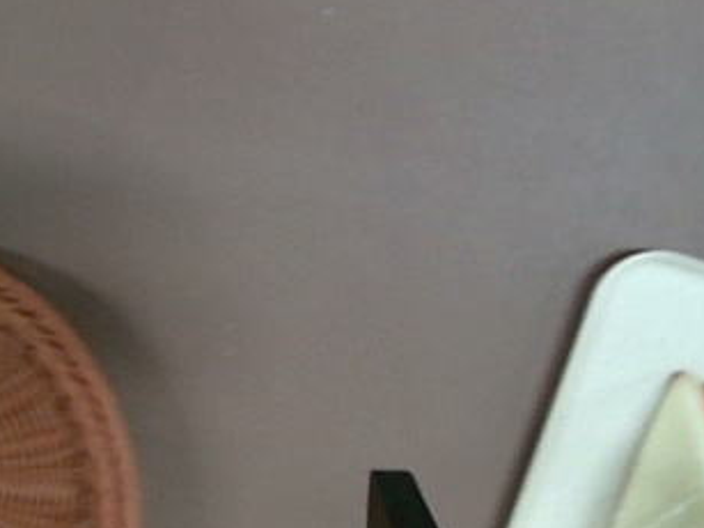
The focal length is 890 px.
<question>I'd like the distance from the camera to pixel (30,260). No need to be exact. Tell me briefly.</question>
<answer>Pixel (30,260) sits about 19 inches away.</answer>
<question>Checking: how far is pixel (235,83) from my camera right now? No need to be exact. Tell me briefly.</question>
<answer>It's roughly 19 inches from the lens.</answer>
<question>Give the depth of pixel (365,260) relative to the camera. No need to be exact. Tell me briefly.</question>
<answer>Its depth is about 20 inches.</answer>
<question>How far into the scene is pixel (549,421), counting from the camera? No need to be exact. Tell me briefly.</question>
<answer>I'd say 21 inches.</answer>
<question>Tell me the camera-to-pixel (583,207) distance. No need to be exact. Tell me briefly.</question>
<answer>It's about 20 inches away.</answer>
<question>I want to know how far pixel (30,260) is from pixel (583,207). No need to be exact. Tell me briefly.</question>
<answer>About 12 inches.</answer>
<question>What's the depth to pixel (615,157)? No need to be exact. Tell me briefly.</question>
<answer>About 20 inches from the camera.</answer>
